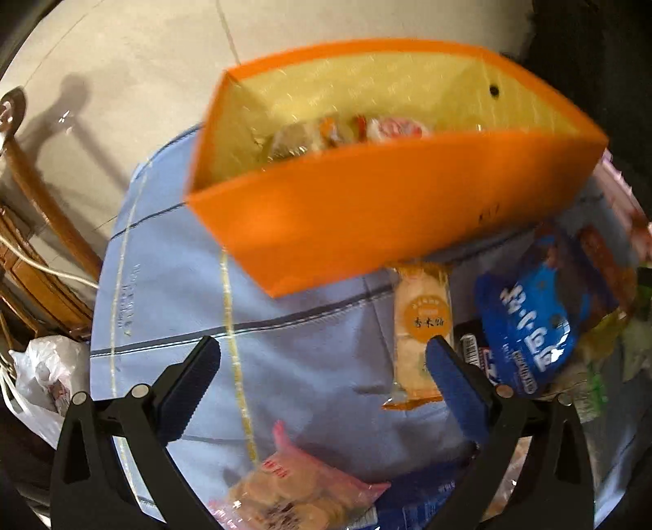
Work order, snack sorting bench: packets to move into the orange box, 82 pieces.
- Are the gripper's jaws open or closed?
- They are open.
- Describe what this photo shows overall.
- An orange box with a yellow inside sits on a blue cloth-covered surface, with a few wrapped items in it. Several packaged snacks lie around it, and the black jaws of a gripper reach in from the bottom. Pale floor tiles and some brown wooden furniture show at the left.
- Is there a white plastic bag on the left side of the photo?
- Yes, a crumpled white plastic bag is at the left edge.
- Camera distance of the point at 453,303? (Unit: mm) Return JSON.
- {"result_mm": 161}
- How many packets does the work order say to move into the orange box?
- 82 pieces
